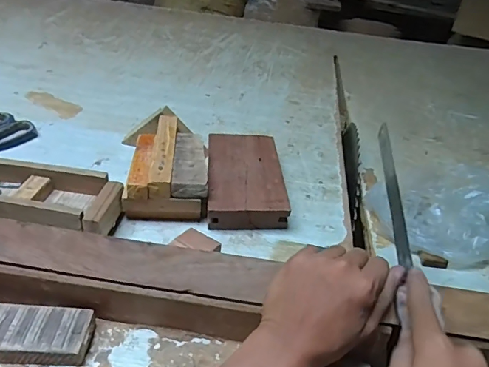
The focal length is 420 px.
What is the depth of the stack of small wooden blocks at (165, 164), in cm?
53.0
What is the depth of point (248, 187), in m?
0.513
